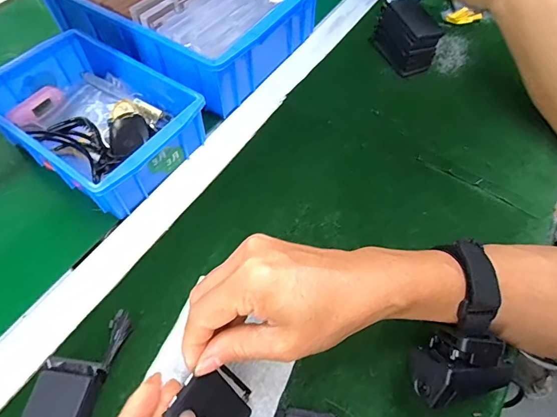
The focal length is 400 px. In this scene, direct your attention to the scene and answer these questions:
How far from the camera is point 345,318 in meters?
0.223

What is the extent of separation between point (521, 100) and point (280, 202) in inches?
11.64

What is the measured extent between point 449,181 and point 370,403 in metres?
0.221

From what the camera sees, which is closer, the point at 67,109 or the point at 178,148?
the point at 178,148

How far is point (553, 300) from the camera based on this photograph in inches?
10.48

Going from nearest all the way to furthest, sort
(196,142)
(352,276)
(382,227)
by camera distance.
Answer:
(352,276)
(382,227)
(196,142)

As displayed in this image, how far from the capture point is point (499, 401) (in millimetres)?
289

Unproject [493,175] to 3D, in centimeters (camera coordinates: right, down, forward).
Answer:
(22.1, -3.4, 40.2)

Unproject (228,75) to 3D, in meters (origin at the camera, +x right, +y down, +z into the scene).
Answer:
(-0.051, -0.140, 0.408)

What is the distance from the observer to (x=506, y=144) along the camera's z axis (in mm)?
421

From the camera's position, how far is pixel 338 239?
366 millimetres

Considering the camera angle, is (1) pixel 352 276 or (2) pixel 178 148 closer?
(1) pixel 352 276

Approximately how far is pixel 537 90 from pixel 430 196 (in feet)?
0.570

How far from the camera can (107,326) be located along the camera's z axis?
1.076ft

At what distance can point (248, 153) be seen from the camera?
42.0 centimetres

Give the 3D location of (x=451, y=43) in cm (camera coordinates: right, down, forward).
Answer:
(23.1, -22.0, 51.0)

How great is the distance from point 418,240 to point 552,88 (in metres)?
0.223

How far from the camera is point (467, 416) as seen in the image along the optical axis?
29.0 cm

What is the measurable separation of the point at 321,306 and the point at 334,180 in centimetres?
20.2

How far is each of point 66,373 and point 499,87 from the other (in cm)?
49.3

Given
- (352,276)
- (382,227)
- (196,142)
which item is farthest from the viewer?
(196,142)

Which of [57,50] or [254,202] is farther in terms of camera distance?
[57,50]

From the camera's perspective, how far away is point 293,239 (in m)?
0.369
